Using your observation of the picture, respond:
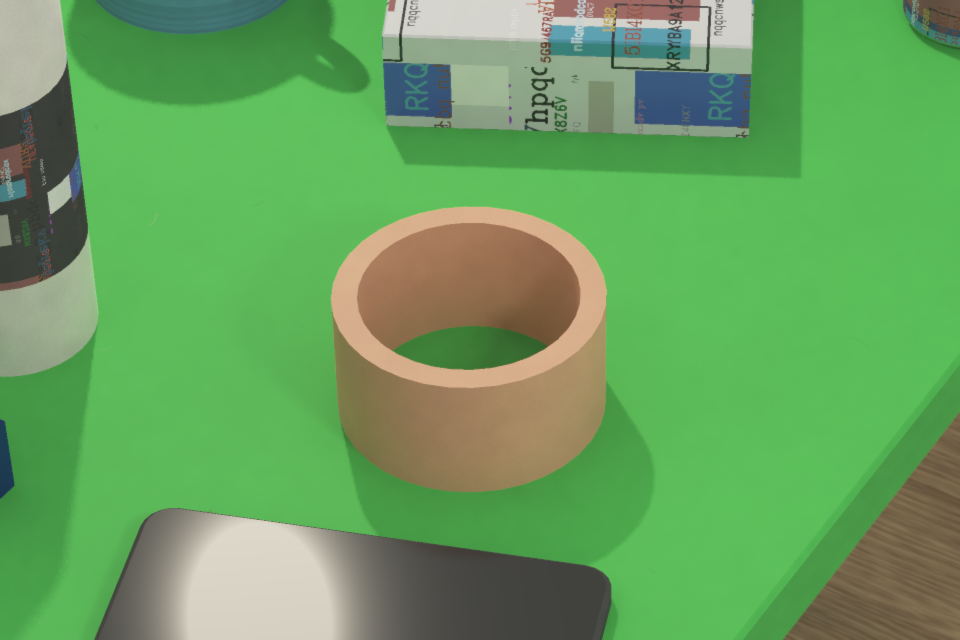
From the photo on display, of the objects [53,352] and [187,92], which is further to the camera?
[187,92]

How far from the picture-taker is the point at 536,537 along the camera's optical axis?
44.97 inches

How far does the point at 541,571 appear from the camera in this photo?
1119 mm

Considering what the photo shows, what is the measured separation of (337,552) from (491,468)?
0.063 meters

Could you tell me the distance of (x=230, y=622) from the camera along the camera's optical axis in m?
1.104

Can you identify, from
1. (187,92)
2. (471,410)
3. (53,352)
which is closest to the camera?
(471,410)

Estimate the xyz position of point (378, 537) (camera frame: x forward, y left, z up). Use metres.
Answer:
(1.132, 0.034, -0.072)

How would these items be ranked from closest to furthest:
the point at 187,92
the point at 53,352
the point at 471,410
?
the point at 471,410, the point at 53,352, the point at 187,92

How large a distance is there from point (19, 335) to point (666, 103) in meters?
0.265

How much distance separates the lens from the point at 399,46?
128.3cm

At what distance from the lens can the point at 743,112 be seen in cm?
129.1

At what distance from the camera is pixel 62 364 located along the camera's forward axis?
1211 millimetres

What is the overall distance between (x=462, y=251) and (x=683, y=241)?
0.098 m

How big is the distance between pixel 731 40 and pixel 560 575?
253 mm

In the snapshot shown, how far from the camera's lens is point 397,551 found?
112.7 cm

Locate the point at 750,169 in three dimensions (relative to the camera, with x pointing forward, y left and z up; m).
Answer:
(1.286, -0.102, 0.056)

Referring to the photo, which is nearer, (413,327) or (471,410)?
(471,410)

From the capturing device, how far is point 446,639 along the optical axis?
1.097m

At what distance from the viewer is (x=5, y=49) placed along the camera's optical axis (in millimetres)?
1117

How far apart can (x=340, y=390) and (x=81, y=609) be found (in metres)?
0.120

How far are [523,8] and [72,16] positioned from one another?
194 millimetres

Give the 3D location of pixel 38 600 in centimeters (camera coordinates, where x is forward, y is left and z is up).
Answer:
(112.5, 14.5, -9.2)

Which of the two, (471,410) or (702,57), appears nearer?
(471,410)
